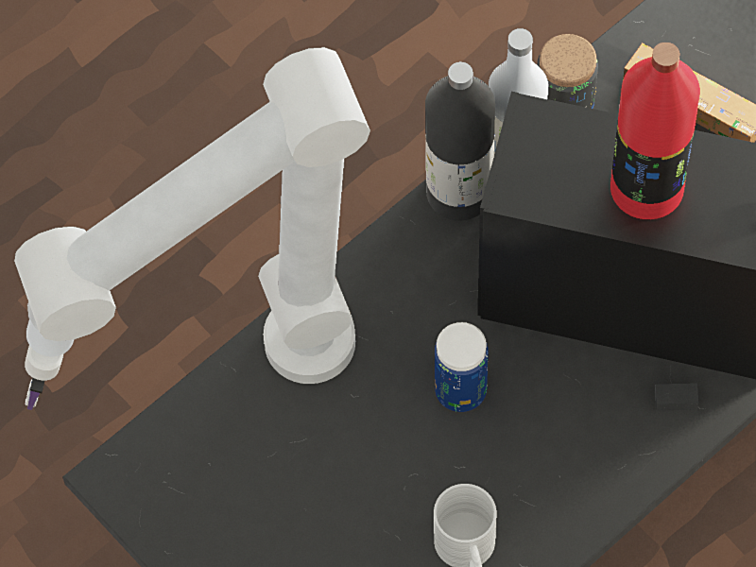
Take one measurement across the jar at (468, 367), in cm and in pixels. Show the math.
Real span ≈ 6.4 cm
Edges: (435, 367), (487, 367)
Apparent span = 487 − 435 = 52 px
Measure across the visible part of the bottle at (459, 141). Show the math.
Real span ≈ 8.6 cm
Edges: (425, 141), (493, 141)
Apparent span = 493 − 425 = 68 px
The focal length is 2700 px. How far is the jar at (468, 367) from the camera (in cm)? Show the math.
Distance from the camera = focal length × real span ÷ apparent span = 2700 × 6.4 ÷ 52 = 332.3 cm
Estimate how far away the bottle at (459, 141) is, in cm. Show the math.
Distance from the camera = focal length × real span ÷ apparent span = 2700 × 8.6 ÷ 68 = 341.5 cm
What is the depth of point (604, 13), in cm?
447.0
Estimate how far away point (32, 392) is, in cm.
322.3
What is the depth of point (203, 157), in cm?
297.5
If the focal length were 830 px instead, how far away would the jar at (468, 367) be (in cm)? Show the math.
Distance from the camera = focal length × real span ÷ apparent span = 830 × 6.4 ÷ 52 = 102.2 cm
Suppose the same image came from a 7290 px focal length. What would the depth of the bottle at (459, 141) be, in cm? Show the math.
Distance from the camera = focal length × real span ÷ apparent span = 7290 × 8.6 ÷ 68 = 922.0 cm
